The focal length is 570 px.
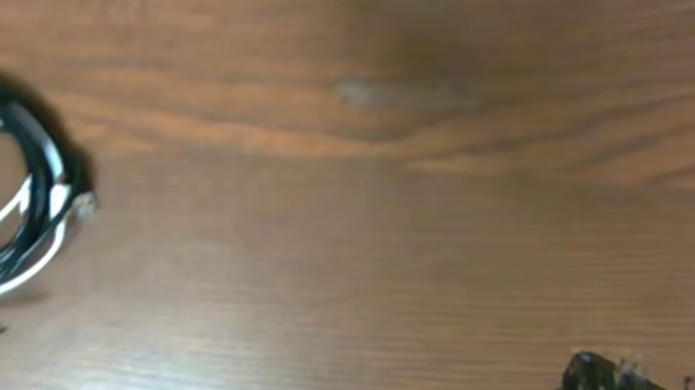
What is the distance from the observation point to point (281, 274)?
336 mm

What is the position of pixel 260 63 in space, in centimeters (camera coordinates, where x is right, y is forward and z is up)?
(-5.5, 35.0, 8.2)

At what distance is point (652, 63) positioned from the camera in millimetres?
375

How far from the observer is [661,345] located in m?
0.355

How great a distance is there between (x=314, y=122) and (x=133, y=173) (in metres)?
0.116

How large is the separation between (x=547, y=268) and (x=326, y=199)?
0.136 metres

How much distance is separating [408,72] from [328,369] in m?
0.186

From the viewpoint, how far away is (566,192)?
0.360 metres

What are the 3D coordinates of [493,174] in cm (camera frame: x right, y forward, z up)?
(8.6, 35.7, 1.2)

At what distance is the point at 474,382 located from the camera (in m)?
0.341

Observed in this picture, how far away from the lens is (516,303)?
0.349 m

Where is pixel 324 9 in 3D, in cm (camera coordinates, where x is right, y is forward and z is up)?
(-1.5, 35.8, 11.6)

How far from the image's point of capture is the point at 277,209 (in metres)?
0.340

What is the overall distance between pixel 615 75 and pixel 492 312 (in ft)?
0.534

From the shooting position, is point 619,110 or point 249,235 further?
point 619,110

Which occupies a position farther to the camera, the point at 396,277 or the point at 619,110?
the point at 619,110

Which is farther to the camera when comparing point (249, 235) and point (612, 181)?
point (612, 181)

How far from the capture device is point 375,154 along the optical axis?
0.351 metres

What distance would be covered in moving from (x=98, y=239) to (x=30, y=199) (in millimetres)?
46

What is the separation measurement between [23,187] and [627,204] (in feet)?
1.182

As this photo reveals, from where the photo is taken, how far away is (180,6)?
0.349 m
